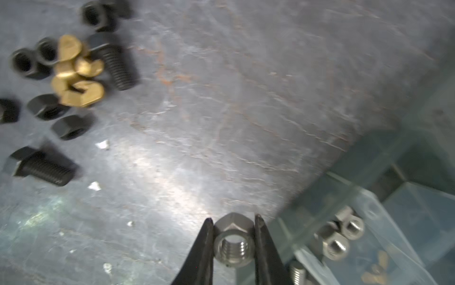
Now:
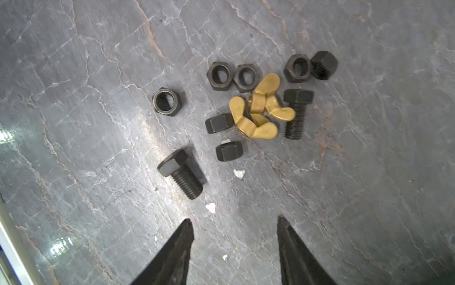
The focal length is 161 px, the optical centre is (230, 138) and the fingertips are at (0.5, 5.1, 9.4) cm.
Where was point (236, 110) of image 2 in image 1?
[59, 88]
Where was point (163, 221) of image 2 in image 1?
[59, 216]
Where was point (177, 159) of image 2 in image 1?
[15, 156]
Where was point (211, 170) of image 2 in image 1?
[76, 153]
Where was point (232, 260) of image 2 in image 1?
[138, 223]
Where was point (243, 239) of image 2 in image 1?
[137, 201]
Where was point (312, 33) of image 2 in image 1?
out of view
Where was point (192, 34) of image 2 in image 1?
out of view
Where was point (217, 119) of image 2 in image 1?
[31, 104]
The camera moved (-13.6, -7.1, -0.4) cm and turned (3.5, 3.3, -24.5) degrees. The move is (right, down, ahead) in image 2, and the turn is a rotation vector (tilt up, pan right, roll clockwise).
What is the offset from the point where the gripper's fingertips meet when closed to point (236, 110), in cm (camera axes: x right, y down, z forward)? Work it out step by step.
In image 1: (59, 88)
Lens distortion: small
Without the rotation = (59, 88) rotated by (-3.5, -3.3, 24.5) degrees = (80, 26)
Disparity in x = 80 − 236 = -156 px
Pixels from centre = 80 − 230 = -150 px
Depth = (focal length × move right − pixels from centre × move ahead) ÷ disparity = (161 × (-13.6) − (-150) × (-0.4)) ÷ (-156) = (-2189.6 − 60) ÷ (-156) = -2249.6 ÷ (-156) = 14.4 cm
Right of the camera = (x − centre x) × depth ÷ focal length = (236 − 230) × 14.4 ÷ 161 = 0.5 cm
Down from the camera = (y − centre y) × depth ÷ focal length = (110 − 138) × 14.4 ÷ 161 = -2.5 cm
Offset = (right, down, depth) − fingertips = (0.5, -2.5, 14.4) − (0.5, 5.1, 9.4) = (0.0, -7.6, 5.0) cm
Would closing now pinch that exact spot? no
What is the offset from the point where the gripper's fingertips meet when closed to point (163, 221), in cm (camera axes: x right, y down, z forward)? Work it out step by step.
In image 1: (59, 216)
Lens distortion: small
Without the rotation = (59, 216) rotated by (-3.5, -3.3, 24.5) degrees = (13, 146)
Disparity in x = 13 − 163 = -150 px
Pixels from centre = 13 − 230 = -217 px
Depth = (focal length × move right − pixels from centre × move ahead) ÷ disparity = (161 × (-13.6) − (-217) × (-0.4)) ÷ (-150) = (-2189.6 − 86.8) ÷ (-150) = -2276.4 ÷ (-150) = 15.2 cm
Right of the camera ≈ -6.4 cm
Down from the camera ≈ 7.3 cm
Offset = (right, down, depth) − fingertips = (-6.4, 7.3, 15.2) − (0.5, 5.1, 9.4) = (-6.9, 2.2, 5.8) cm
Would closing now pinch that exact spot? no
